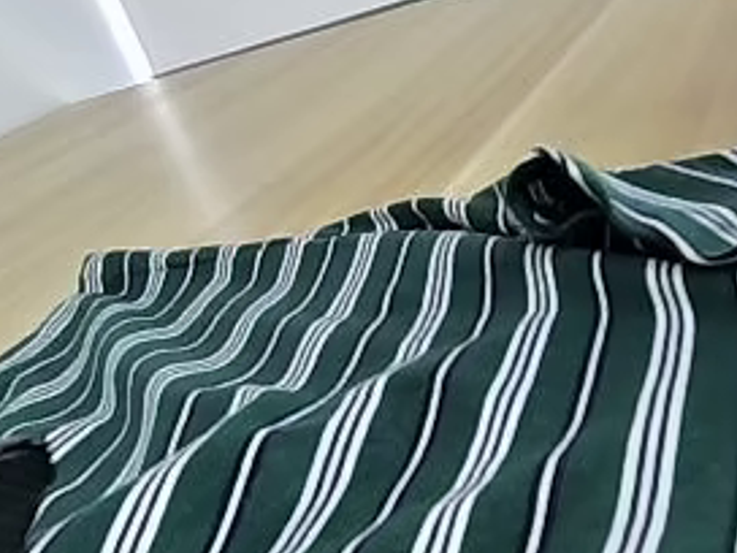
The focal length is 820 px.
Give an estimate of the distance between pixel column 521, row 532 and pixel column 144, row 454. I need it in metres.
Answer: My estimate is 0.119 metres.
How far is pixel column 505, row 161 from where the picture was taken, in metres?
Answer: Around 0.338 metres.
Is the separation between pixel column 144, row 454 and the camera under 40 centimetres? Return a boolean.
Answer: true
